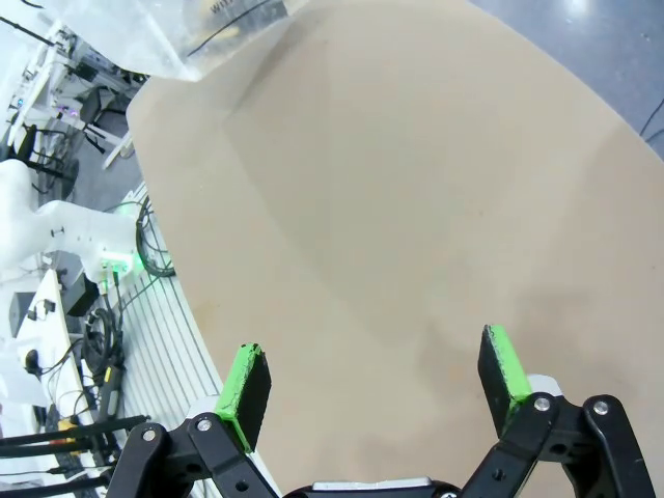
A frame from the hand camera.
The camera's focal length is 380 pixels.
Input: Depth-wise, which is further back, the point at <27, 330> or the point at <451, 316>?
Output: The point at <27, 330> is further away.
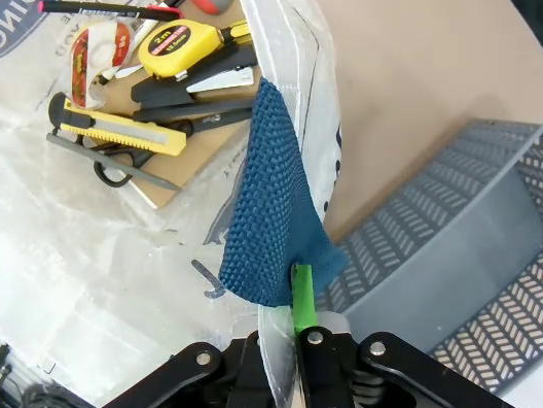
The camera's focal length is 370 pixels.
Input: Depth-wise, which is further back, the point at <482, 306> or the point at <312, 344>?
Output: The point at <482, 306> is further away.
